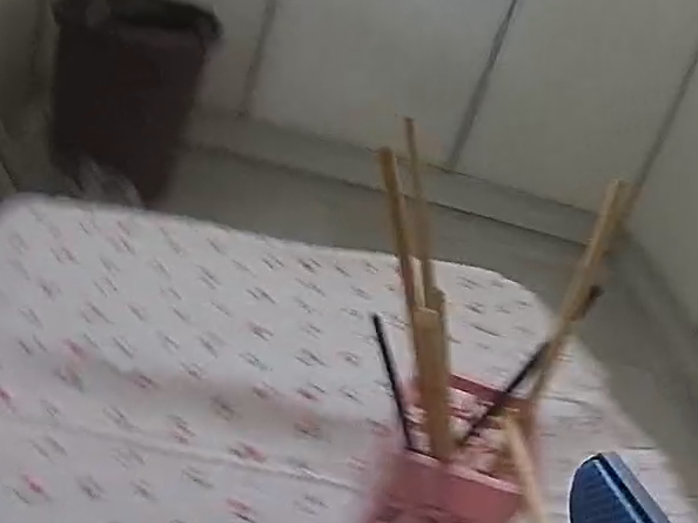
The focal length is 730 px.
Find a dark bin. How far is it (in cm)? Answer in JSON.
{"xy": [128, 60], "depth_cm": 95.5}
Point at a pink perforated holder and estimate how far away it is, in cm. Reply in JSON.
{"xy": [435, 516], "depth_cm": 33.3}
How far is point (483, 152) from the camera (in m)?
1.345
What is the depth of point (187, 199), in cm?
121.2
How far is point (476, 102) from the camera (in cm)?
128.6
